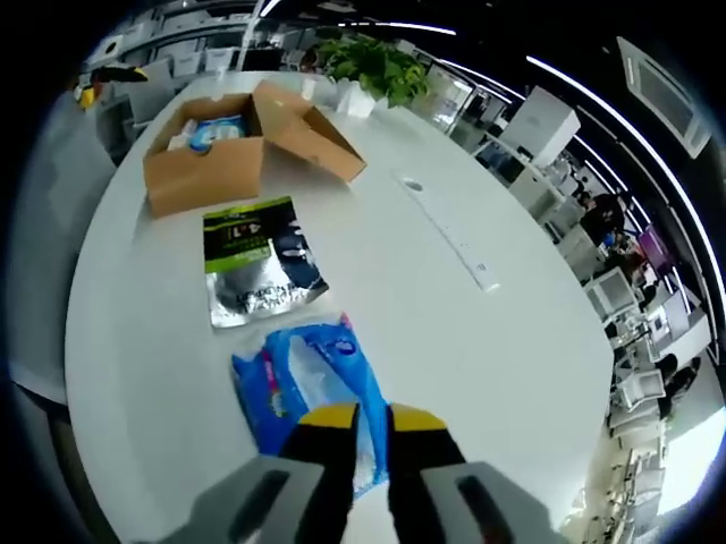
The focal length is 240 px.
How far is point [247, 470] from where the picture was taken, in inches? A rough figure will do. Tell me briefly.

The z-distance from the camera to point [247, 470] is 2 inches.

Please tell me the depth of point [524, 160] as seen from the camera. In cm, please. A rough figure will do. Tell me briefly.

Measured from the camera, point [524, 160] is 250 centimeters away.

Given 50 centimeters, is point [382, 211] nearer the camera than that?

Yep.

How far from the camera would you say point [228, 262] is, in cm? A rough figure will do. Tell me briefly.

In this image, the depth of point [228, 262] is roughly 21 centimeters.

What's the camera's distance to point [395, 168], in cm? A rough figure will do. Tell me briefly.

Point [395, 168] appears at a camera distance of 47 centimeters.

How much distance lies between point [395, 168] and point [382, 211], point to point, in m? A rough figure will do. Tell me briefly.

The 3D distance between point [395, 168] and point [382, 211] comes to 0.19 meters.

